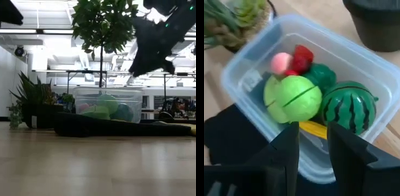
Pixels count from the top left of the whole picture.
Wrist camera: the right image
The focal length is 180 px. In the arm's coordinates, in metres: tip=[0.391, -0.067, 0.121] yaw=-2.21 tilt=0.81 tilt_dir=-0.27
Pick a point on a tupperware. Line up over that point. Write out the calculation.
Tupperware: at (382, 76)
Going straight down, the gripper lands at: (343, 149)
Gap right in the image: about 0.051 m
Gap up in the image: about 0.058 m
Image right, in the arm's axes = (cos(yaw), sin(yaw)) = (cos(-2.21), sin(-2.21)) = (-0.597, -0.803)
Image up, in the arm's axes = (-sin(yaw), cos(yaw)) = (0.803, -0.597)
Move = gap right * image right + gap up * image up = 0.051 * (-0.597, -0.803) + 0.058 * (0.803, -0.597) = (0.016, -0.076) m
Goal = tip + move = (0.391, -0.067) + (0.016, -0.076) = (0.407, -0.143) m
Length of the move = sqrt(0.016^2 + (-0.076)^2) = 0.078 m
Lined up to begin with (within 0.02 m)? 0.078 >= 0.02, so no
